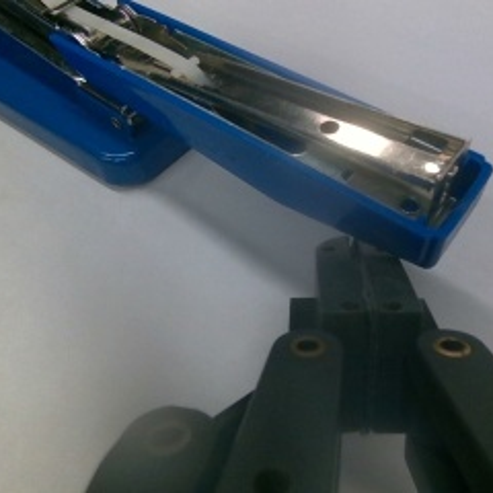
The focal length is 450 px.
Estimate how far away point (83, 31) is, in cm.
11.9
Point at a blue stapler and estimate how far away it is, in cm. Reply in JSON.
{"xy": [114, 83], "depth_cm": 11.4}
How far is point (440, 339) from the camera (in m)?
0.068
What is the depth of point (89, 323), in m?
0.108
